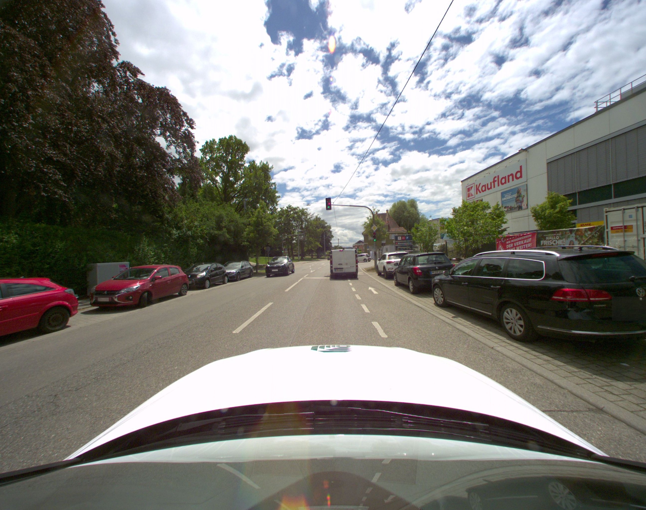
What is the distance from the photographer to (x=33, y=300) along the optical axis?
560 cm

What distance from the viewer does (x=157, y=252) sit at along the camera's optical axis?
1552cm

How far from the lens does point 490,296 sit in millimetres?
4568

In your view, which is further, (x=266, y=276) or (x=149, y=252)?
(x=266, y=276)

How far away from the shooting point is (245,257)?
29.3m

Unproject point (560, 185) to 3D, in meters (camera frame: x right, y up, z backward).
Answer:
(20.93, 6.06, -21.73)

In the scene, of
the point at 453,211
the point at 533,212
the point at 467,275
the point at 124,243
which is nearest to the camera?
the point at 467,275

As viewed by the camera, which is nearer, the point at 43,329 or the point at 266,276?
the point at 43,329

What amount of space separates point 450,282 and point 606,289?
3.05 meters

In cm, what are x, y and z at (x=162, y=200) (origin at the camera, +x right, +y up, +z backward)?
(-1259, 403, -1846)

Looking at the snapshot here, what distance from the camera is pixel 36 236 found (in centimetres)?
959

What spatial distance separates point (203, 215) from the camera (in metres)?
22.4

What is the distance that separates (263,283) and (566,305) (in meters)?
13.3

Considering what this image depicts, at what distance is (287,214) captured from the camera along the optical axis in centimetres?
7035

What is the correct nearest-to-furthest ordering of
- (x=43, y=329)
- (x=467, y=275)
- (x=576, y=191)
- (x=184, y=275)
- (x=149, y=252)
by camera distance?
(x=467, y=275) < (x=43, y=329) < (x=184, y=275) < (x=149, y=252) < (x=576, y=191)

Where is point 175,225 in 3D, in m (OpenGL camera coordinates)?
(-11.26, 2.05, -17.92)

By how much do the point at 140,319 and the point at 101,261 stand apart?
749cm

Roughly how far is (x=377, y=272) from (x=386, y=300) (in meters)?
11.5

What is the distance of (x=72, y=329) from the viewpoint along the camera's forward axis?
6.16 meters

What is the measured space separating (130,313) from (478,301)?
10.00m

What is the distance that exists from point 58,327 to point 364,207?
61.9ft

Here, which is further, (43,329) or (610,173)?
(610,173)

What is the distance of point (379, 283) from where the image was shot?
12582 millimetres
